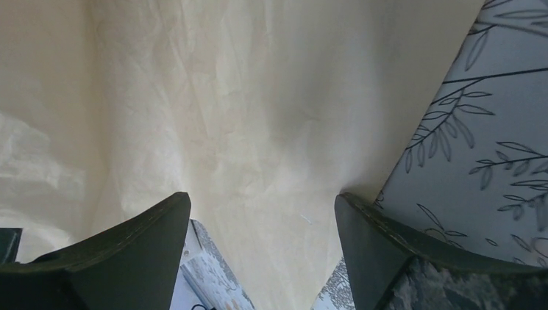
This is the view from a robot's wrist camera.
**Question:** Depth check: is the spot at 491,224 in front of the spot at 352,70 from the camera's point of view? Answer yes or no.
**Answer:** Yes.

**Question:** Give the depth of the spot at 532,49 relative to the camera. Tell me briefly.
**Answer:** The spot at 532,49 lies at roughly 0.075 m from the camera.

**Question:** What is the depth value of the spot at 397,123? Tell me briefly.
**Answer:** The z-distance from the camera to the spot at 397,123 is 0.113 m.

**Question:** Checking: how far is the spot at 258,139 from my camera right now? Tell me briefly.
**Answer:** The z-distance from the camera to the spot at 258,139 is 0.194 m.

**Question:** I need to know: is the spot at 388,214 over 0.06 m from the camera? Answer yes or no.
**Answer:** Yes.

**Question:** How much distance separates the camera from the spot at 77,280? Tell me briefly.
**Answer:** The estimated depth of the spot at 77,280 from the camera is 0.059 m.

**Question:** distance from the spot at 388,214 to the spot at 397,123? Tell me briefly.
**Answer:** The spot at 388,214 and the spot at 397,123 sit about 0.041 m from each other.

